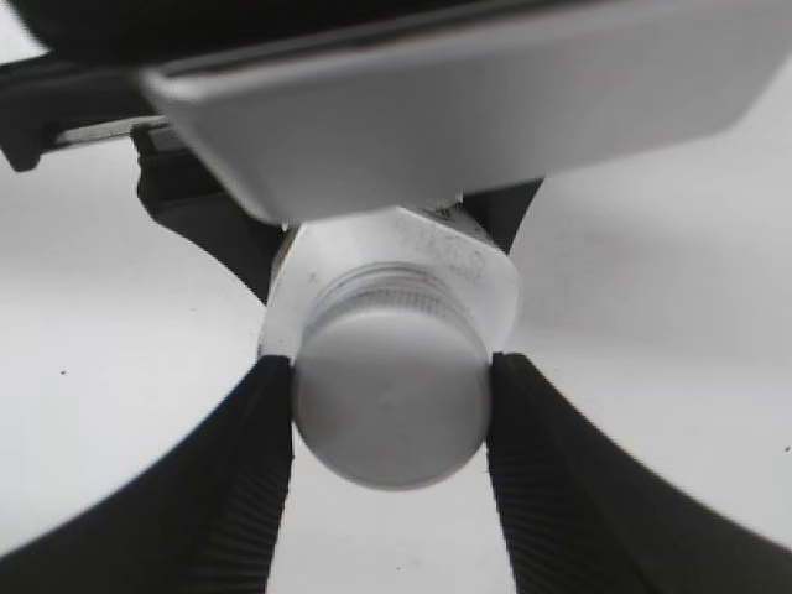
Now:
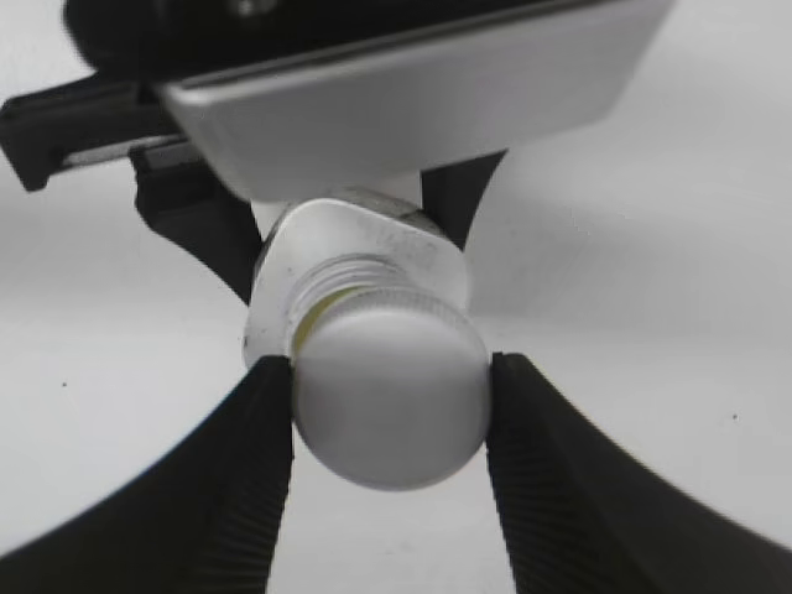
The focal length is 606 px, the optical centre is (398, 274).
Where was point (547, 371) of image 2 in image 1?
[586, 386]
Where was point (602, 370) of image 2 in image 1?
[646, 388]
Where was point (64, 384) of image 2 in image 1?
[64, 372]
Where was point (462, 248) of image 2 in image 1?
[508, 254]
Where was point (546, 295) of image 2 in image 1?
[591, 303]
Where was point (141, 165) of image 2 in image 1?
[145, 146]
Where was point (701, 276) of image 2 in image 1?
[765, 293]
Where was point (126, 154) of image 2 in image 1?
[129, 132]
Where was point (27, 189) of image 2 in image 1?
[16, 170]
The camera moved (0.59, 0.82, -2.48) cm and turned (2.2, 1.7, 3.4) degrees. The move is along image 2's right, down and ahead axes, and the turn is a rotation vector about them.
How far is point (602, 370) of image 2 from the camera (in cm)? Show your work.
In image 1: (646, 388)
Lens distortion: small
With the camera's turn undone = (646, 388) rotated by (-2.2, -1.7, -3.4) degrees = (634, 396)
Disparity in x = 634 − 602 = 32 px
Pixels from centre = 634 − 398 = 236 px
Depth = (focal length × move right − pixels from centre × move ahead) ÷ disparity = (606 × 0.59 − 236 × (-2.48)) ÷ 32 = (357.54 − (-585.28)) ÷ 32 = 942.82 ÷ 32 = 29.5 cm
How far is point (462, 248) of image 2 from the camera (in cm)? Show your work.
In image 1: (508, 254)
Lens distortion: small
With the camera's turn undone = (508, 254) rotated by (-2.2, -1.7, -3.4) degrees = (489, 271)
Disparity in x = 489 − 462 = 27 px
Pixels from centre = 489 − 398 = 91 px
Depth = (focal length × move right − pixels from centre × move ahead) ÷ disparity = (606 × 0.59 − 91 × (-2.48)) ÷ 27 = (357.54 − (-225.68)) ÷ 27 = 583.22 ÷ 27 = 21.6 cm
